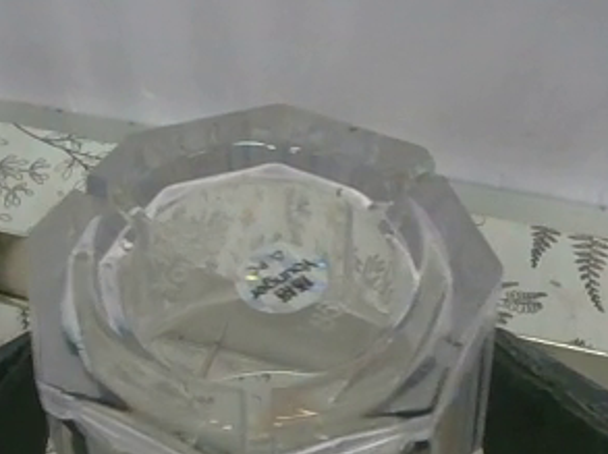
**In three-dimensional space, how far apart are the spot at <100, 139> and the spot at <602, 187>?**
213 mm

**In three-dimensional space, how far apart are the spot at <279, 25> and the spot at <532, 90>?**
102 mm

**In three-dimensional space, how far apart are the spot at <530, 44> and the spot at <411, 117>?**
59 mm

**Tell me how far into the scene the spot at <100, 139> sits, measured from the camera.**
354 mm

